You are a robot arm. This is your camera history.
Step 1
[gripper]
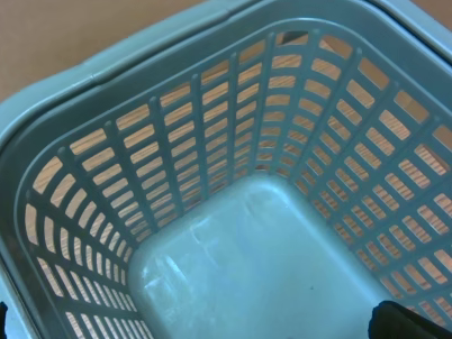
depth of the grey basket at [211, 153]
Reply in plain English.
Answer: Measured from the camera, the grey basket at [211, 153] is 35.4 centimetres away.
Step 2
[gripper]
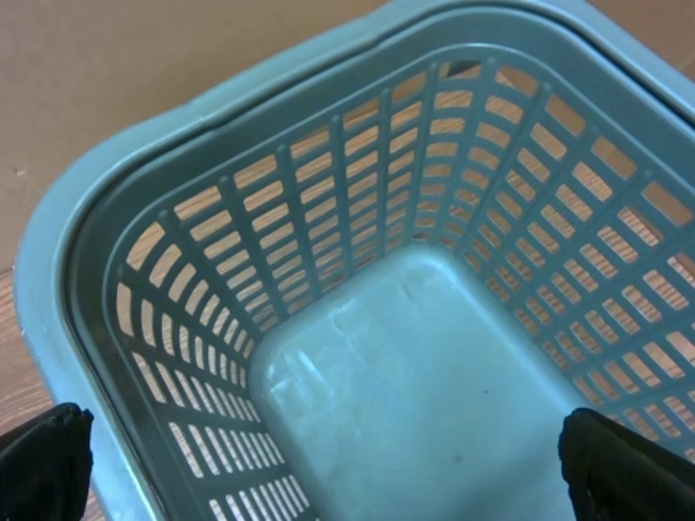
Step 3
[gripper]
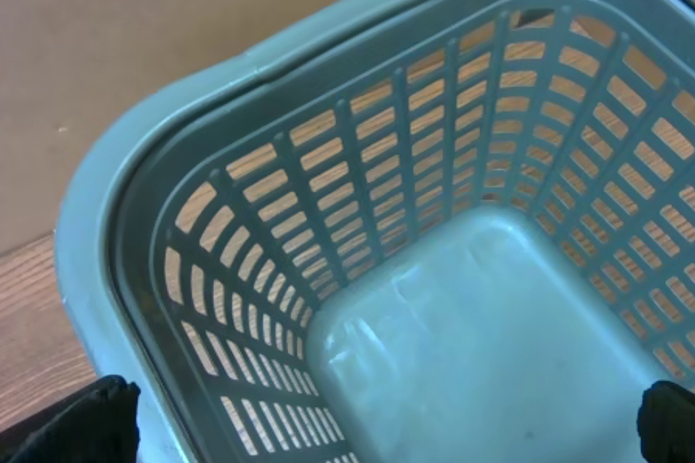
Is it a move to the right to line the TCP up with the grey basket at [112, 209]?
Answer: no
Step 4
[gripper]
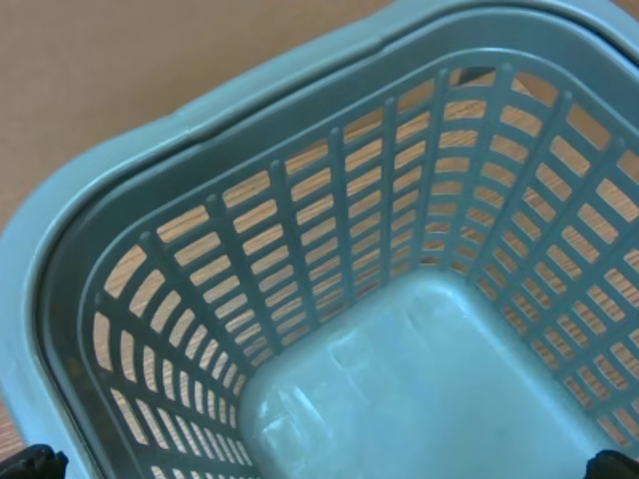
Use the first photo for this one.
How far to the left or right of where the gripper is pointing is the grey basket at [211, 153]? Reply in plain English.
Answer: The side offset from the fingertips to the grey basket at [211, 153] works out to 1.3 centimetres to the right.
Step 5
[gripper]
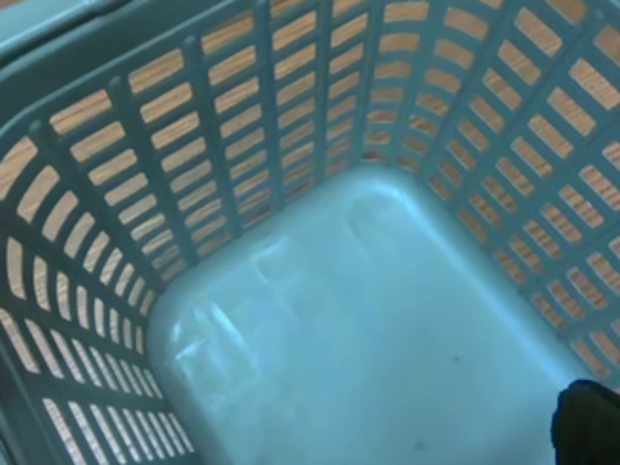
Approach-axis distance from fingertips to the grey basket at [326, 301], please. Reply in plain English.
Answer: The forward offset of the grey basket at [326, 301] from the gripper's fingertips along the gripper's axis is 28.0 centimetres.
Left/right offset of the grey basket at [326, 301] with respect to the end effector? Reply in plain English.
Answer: Lining my fingers up with the grey basket at [326, 301] takes a sideways move of 4.1 centimetres to the right.
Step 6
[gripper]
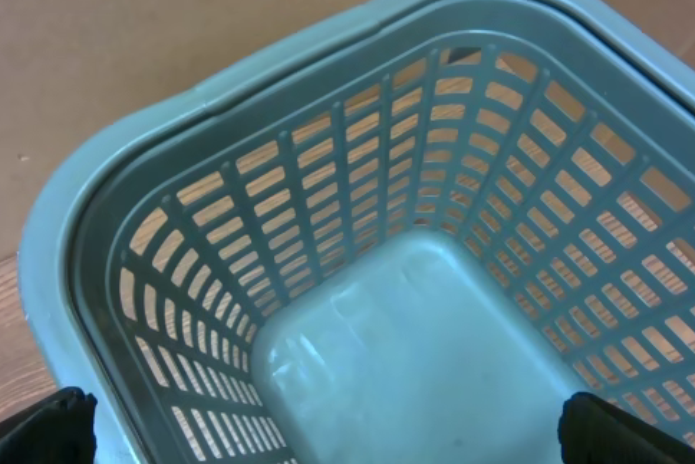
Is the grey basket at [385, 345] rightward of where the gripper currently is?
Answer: yes
